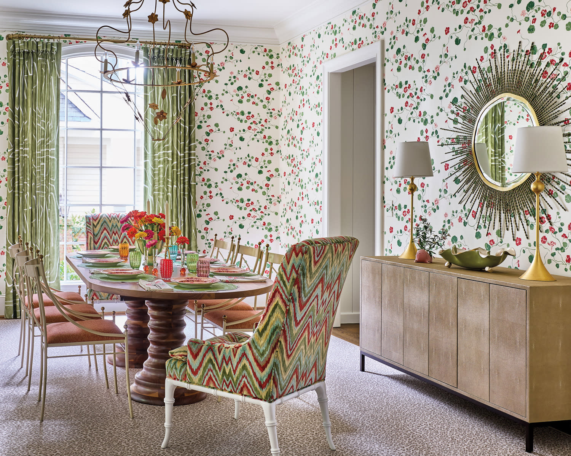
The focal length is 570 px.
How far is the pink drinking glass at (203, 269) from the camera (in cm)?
339.8
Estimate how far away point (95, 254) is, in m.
4.449
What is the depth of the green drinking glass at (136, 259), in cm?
367.8
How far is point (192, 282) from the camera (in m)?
3.117
